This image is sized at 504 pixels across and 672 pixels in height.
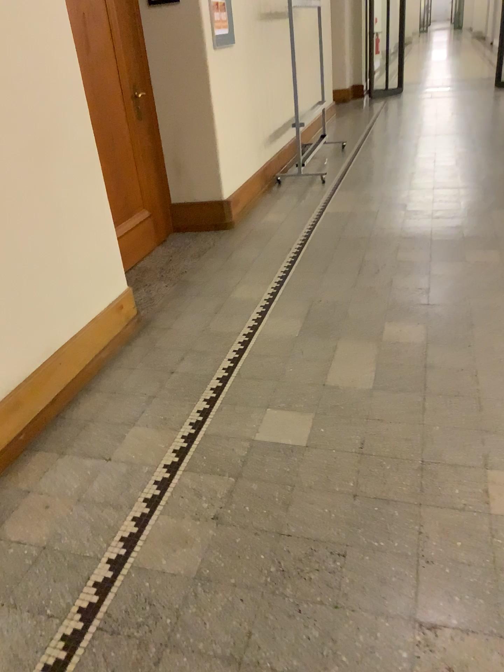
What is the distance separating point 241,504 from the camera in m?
1.81

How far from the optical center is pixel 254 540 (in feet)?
5.48

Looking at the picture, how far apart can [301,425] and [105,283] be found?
4.07ft

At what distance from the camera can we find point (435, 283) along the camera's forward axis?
3.12 meters

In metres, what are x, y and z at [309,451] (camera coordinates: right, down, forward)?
(0.21, 0.44, 2.00)

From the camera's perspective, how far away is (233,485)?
188cm

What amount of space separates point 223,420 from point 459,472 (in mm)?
888

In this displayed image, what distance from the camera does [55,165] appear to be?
230 cm

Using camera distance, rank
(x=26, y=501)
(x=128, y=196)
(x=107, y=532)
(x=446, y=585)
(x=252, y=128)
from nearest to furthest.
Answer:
1. (x=446, y=585)
2. (x=107, y=532)
3. (x=26, y=501)
4. (x=128, y=196)
5. (x=252, y=128)

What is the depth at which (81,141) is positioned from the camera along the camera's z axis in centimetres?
246

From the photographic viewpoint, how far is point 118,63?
3.51 m

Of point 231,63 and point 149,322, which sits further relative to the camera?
point 231,63

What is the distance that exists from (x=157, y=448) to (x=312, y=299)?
1359 millimetres

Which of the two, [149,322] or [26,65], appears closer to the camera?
[26,65]

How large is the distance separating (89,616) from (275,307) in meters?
1.87

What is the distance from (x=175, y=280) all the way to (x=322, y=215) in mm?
1458

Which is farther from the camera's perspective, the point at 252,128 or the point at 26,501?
the point at 252,128

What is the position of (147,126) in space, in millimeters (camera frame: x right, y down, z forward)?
(-715, -1396, 3850)

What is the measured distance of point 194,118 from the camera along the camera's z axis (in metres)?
4.03

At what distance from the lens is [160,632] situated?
144 centimetres

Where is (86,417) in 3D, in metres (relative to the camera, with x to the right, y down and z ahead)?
(-0.68, 0.37, 2.31)

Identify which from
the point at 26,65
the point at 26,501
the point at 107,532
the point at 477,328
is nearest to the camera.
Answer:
the point at 107,532

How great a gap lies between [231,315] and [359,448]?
49.1 inches
